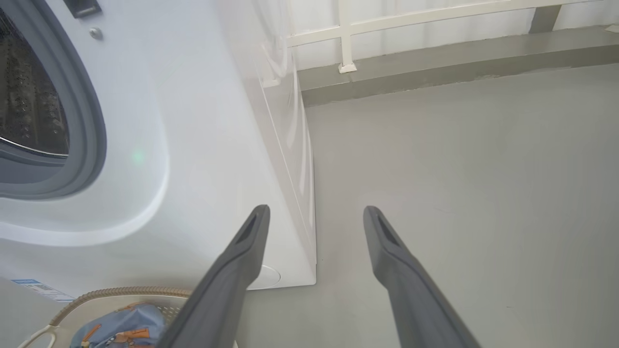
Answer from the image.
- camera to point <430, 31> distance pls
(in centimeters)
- 88.7 cm.
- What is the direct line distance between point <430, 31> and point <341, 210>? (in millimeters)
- 826 mm.
